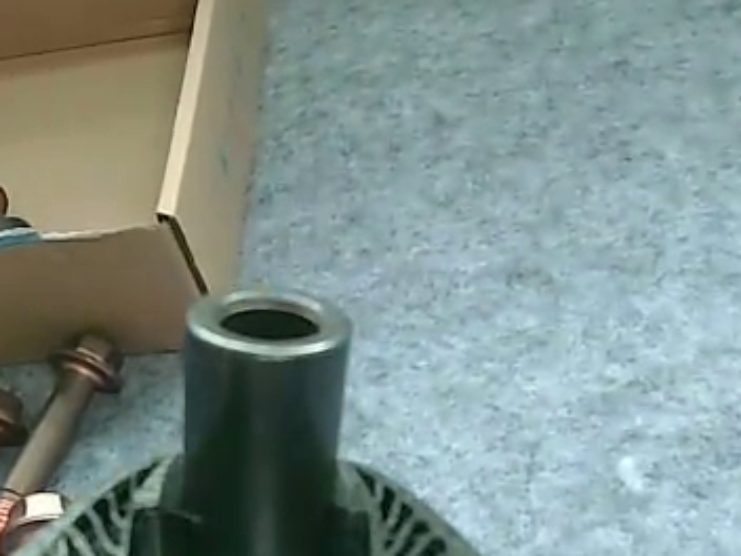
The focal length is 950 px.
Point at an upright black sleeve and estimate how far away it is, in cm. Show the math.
Pixel: (262, 428)
Opposite edges: (184, 445), (335, 461)
Apparent size = sqrt((335 - 184)^2 + (461 - 445)^2) = 152 px
Physical size ≈ 1.7 cm
Depth = focal length * physical size / apparent size = 950 * 1.7 / 152 = 10.6 cm
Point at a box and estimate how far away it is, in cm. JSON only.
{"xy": [36, 133], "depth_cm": 33.5}
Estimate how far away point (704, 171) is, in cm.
26.1
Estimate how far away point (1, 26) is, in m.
0.357
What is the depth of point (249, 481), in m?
0.103
